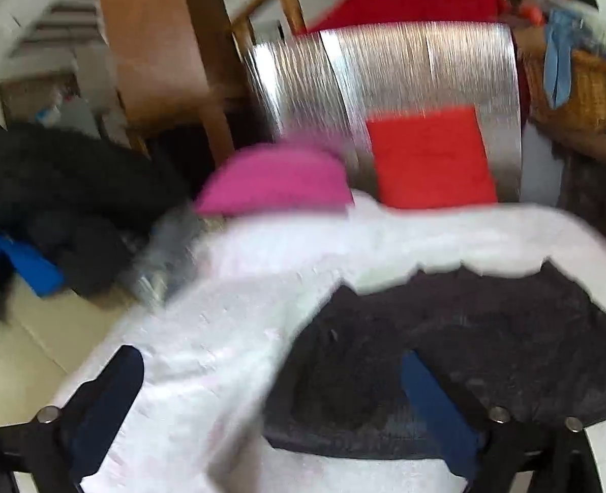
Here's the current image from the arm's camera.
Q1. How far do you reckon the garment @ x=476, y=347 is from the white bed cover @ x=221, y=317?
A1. 45.0 cm

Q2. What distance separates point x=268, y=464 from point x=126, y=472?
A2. 20.0 cm

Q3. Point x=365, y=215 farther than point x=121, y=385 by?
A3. 69.7 cm

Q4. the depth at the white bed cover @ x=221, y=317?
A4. 58.1 cm

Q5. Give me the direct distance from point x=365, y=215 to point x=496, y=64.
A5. 77.6 cm

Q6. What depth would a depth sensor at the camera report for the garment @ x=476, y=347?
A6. 31.7 cm

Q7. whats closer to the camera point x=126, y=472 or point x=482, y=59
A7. point x=126, y=472

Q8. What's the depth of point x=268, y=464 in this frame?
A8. 29.7 cm

